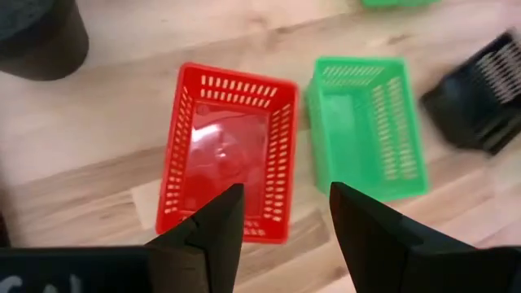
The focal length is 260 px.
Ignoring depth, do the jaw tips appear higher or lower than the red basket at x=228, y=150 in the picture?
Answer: The jaw tips are lower in the picture.
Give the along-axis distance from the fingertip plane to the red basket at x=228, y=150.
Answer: About 18.0 cm, forward only.
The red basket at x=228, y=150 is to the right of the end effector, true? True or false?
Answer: false
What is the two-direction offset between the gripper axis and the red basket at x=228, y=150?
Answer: The gripper should go 4.9 cm to the left and 4.7 cm down.
